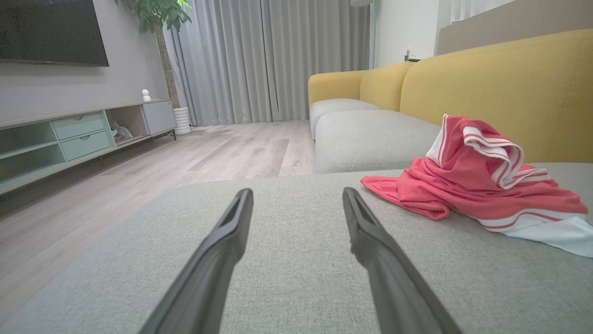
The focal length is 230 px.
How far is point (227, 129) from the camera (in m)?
3.34
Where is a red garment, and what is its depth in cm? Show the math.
Location: (472, 181)
Endpoints: (476, 219), (498, 132)
Apparent size = √((498 − 476)² + (219 − 132)²) = 90 px
Actual size ≈ 10.0 cm
Depth = focal length × actual size ÷ apparent size = 230 × 10.0 ÷ 90 = 25.6 cm
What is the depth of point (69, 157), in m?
1.52
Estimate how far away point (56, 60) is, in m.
1.66
